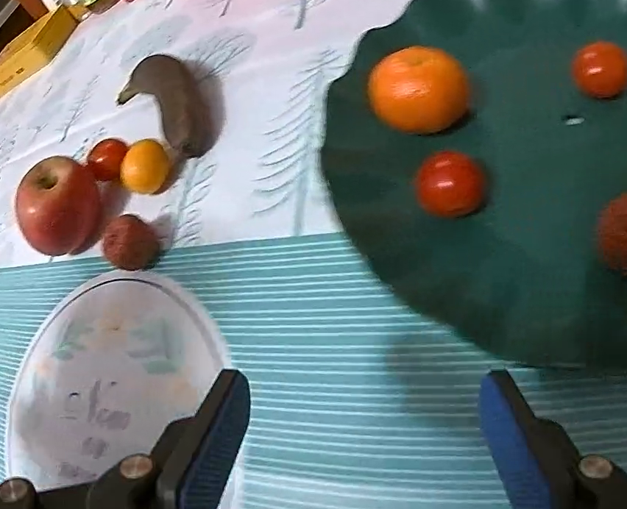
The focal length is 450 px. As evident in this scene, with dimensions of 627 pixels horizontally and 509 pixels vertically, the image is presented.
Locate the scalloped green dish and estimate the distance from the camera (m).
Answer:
[547,313], 0.144 m

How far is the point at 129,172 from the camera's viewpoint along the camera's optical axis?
260 millimetres

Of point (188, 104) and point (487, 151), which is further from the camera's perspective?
point (188, 104)

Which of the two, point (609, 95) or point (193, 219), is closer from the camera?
point (609, 95)

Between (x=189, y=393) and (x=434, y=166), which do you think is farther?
(x=189, y=393)

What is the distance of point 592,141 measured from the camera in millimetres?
172

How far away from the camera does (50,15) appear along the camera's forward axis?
0.533 meters

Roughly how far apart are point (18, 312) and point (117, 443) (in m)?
0.159

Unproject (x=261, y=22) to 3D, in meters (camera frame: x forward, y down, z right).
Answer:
(0.332, -0.189, -0.046)

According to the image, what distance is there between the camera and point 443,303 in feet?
0.499

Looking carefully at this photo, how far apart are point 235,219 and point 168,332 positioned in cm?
7.0

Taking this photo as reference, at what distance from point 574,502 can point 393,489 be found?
0.098 m

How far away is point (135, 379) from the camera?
8.58 inches

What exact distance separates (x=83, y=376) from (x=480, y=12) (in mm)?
316

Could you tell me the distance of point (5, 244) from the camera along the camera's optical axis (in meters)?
0.344

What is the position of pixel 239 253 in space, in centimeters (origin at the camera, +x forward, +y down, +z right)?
(22.7, -0.1, -3.8)

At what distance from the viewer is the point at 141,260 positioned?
0.786 ft

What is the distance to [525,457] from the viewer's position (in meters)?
0.077
